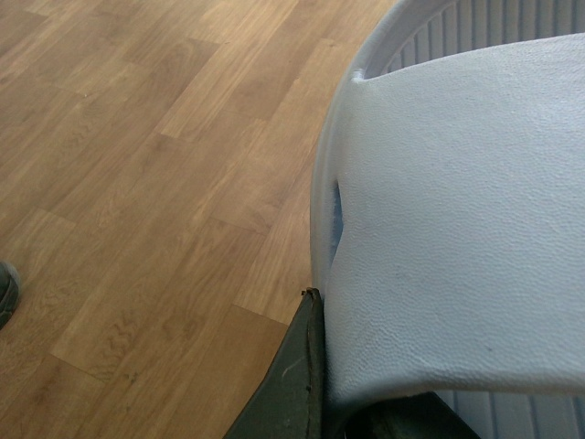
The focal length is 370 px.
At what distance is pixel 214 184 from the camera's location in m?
0.638

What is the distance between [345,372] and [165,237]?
0.579 meters

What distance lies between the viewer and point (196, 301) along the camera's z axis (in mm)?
540

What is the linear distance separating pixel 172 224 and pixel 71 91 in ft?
1.495

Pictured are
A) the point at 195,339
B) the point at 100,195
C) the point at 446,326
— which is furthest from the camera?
the point at 100,195

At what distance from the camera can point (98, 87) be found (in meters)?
0.800

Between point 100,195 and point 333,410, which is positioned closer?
point 333,410

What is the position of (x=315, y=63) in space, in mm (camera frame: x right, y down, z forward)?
(50, -334, 756)

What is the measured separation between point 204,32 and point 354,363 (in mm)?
946

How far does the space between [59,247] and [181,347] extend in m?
0.296

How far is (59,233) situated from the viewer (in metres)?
0.632

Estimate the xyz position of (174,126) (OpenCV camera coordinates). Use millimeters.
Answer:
(-232, -191, 715)

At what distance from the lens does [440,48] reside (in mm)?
125

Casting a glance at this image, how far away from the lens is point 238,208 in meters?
0.607

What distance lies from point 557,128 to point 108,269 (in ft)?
2.079

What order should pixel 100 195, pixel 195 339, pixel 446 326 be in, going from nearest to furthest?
pixel 446 326, pixel 195 339, pixel 100 195

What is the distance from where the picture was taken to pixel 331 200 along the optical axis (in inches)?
3.36

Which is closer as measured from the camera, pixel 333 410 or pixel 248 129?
pixel 333 410

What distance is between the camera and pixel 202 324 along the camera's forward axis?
523mm

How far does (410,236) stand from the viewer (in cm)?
6.5

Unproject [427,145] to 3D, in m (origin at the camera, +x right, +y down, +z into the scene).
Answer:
(0.026, -0.015, 0.070)

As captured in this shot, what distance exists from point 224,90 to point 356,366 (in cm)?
76.3

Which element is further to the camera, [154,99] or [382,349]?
[154,99]
